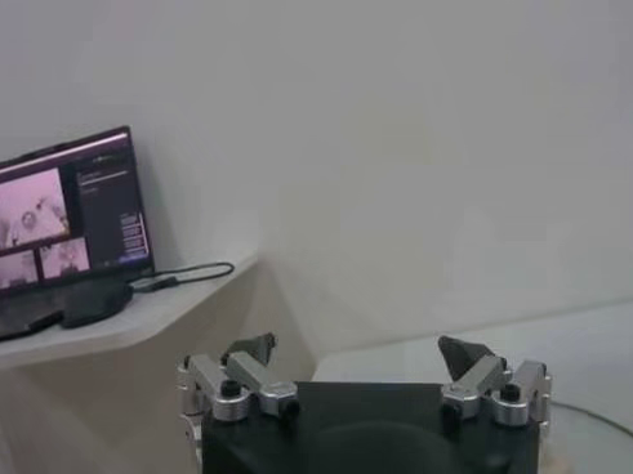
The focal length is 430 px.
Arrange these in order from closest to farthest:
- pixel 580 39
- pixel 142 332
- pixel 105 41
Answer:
1. pixel 142 332
2. pixel 580 39
3. pixel 105 41

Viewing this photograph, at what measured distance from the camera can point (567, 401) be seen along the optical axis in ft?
1.450

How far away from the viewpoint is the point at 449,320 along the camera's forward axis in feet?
2.251

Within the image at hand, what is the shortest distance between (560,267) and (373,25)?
1.561 feet

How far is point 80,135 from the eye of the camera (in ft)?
2.526

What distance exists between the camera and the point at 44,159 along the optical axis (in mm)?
764

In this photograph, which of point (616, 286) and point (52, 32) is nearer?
point (616, 286)

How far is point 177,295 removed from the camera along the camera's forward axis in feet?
1.654

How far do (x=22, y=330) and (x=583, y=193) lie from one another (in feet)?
2.491

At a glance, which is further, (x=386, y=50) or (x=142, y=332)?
(x=386, y=50)

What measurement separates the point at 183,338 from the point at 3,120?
1.663ft

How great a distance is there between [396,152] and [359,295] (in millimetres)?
241

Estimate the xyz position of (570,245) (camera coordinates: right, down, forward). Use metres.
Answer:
(0.396, 0.013, 0.638)

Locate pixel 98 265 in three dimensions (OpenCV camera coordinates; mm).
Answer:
(-363, 49, 728)

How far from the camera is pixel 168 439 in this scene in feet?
2.668

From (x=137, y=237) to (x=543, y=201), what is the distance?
2.142ft

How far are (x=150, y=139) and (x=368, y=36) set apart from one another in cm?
40.1

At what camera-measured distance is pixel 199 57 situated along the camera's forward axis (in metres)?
0.710

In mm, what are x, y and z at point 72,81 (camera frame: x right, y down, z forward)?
(-419, -268, 758)

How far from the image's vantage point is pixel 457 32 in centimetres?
63.0

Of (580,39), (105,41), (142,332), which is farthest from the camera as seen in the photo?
(105,41)

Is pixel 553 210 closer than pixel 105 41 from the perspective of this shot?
Yes

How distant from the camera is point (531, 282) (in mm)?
655
